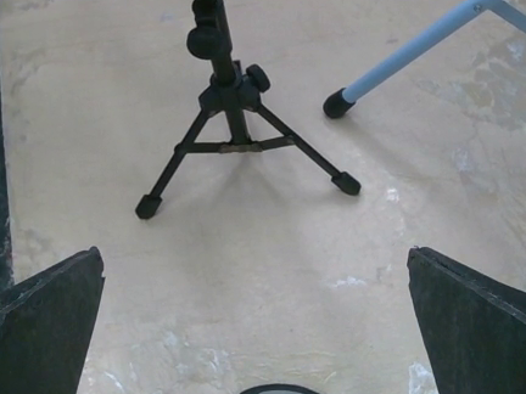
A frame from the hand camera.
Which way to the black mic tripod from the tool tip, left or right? left
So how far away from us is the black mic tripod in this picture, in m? 0.359
